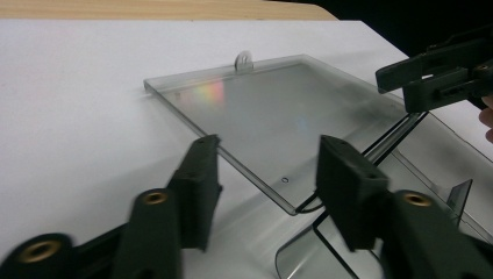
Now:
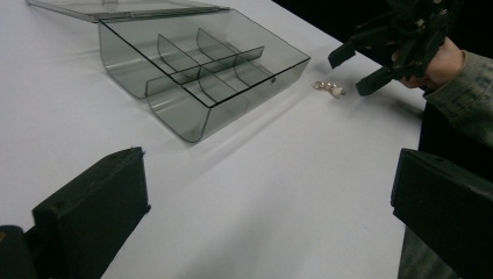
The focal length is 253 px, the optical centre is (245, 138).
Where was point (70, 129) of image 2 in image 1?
out of view
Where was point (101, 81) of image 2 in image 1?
out of view
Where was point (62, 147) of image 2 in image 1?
out of view
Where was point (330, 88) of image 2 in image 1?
out of view
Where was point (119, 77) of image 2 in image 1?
out of view
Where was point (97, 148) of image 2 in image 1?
out of view
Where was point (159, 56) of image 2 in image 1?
hidden
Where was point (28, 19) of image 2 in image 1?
[146, 128]
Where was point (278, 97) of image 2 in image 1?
out of view
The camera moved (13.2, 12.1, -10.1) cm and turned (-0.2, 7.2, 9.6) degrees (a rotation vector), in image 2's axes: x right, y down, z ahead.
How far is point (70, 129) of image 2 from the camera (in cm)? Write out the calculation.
In image 1: out of view, so can't triangulate
Depth ~ 17.3 cm
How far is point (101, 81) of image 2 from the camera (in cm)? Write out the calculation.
In image 1: out of view, so can't triangulate
Depth ~ 21.5 cm
